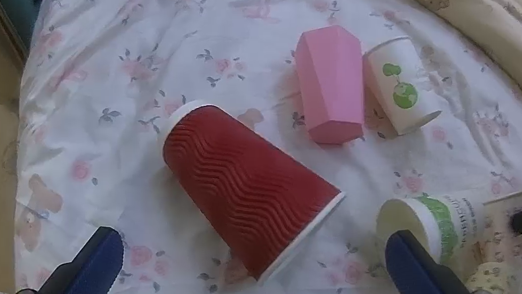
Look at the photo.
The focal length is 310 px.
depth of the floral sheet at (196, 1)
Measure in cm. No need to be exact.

35 cm

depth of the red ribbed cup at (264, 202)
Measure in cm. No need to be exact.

18 cm

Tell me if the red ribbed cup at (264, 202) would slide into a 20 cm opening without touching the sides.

yes

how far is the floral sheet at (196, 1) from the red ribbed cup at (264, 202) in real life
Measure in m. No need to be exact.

0.28 m

